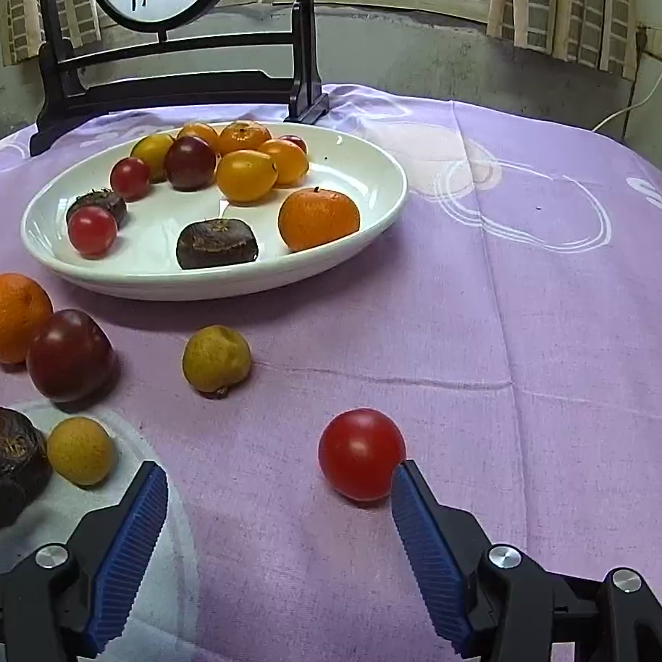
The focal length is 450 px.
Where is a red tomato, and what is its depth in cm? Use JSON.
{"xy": [360, 445], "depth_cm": 13.9}
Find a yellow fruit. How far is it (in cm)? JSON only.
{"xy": [79, 449], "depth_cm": 14.5}
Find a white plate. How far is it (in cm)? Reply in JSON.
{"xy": [155, 227], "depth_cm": 27.8}
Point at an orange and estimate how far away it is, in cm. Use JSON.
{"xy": [10, 305], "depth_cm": 18.1}
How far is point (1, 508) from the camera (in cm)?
12.1
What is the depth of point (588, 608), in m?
0.061
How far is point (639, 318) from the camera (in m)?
0.199
